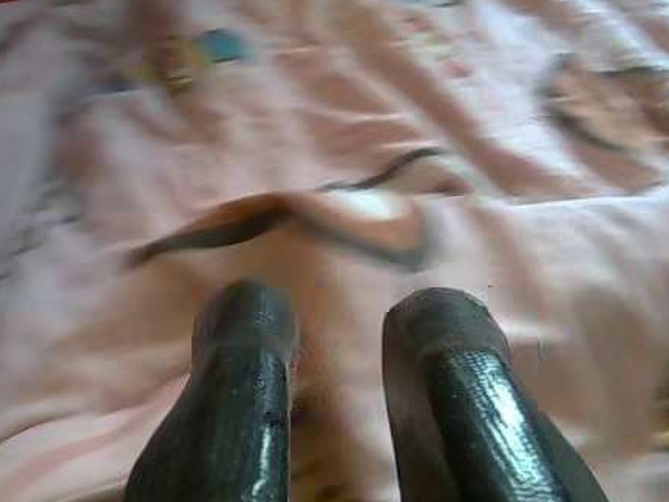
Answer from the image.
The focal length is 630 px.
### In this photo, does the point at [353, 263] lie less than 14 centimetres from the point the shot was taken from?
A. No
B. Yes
A

